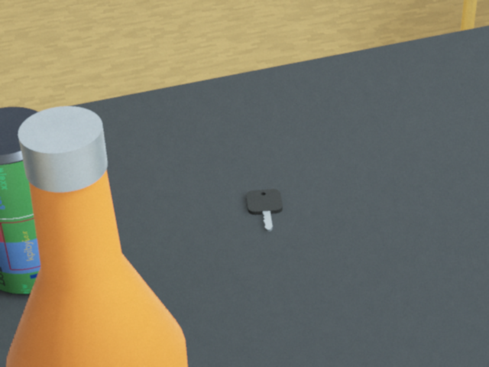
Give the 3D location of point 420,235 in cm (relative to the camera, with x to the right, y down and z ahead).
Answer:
(13.2, 3.9, 79.0)

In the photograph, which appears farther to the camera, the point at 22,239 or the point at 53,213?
the point at 22,239

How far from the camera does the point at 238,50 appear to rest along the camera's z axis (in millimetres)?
2766

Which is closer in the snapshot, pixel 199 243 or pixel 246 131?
pixel 199 243

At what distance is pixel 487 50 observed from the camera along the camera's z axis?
39.58 inches

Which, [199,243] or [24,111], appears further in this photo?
[199,243]

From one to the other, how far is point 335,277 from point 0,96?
1996 millimetres

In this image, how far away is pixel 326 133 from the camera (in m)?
0.901

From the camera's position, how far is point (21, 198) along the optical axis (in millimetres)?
694

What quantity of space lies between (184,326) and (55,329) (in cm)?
31.6

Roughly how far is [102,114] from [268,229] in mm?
223

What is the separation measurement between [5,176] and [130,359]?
298mm

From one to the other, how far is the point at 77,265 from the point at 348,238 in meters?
0.419

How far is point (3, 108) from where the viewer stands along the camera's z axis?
721 mm

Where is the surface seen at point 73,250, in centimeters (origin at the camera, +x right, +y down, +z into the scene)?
(-6.3, 2.5, 39.1)

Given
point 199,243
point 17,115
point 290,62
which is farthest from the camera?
point 290,62

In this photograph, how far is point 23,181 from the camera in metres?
0.688

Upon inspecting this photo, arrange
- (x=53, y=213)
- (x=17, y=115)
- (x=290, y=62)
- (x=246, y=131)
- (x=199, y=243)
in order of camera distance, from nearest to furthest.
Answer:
(x=53, y=213), (x=17, y=115), (x=199, y=243), (x=246, y=131), (x=290, y=62)

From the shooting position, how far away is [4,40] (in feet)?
9.318

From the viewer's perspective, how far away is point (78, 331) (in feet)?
1.331

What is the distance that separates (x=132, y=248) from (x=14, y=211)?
11.6 cm

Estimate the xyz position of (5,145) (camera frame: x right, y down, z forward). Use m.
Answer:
(-0.156, -0.025, 0.685)

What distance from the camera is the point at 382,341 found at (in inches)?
27.69
